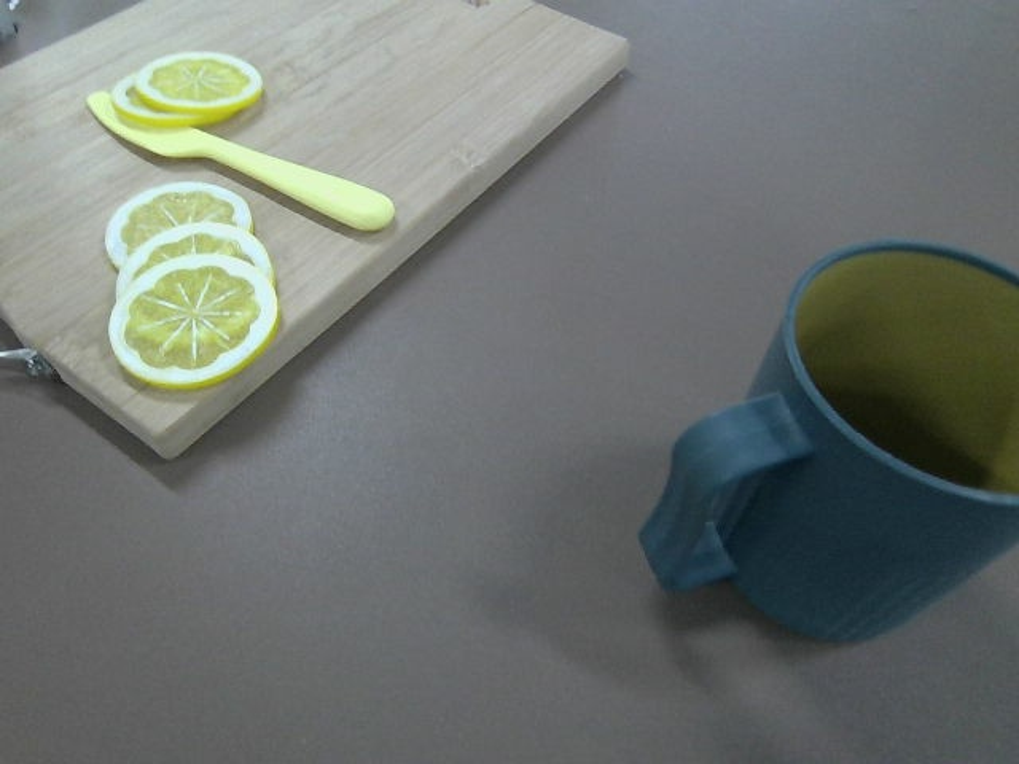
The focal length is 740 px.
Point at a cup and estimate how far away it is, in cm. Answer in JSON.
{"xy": [851, 492], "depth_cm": 17.4}
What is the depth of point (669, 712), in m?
0.219
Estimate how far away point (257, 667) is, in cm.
22.1
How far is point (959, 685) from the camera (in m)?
0.227
